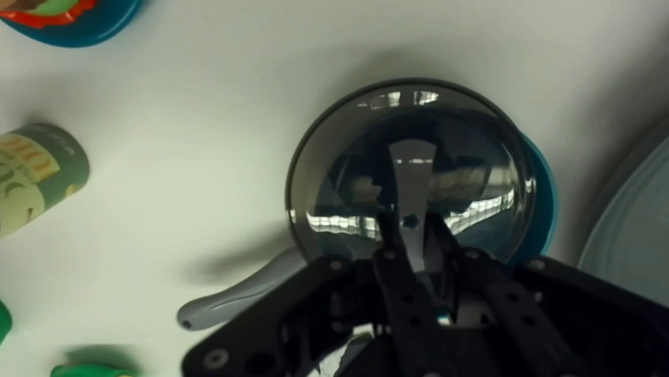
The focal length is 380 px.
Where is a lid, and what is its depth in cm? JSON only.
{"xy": [412, 150], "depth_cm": 16.9}
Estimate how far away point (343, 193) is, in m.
0.177
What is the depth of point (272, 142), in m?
0.213
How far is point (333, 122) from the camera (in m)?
0.172
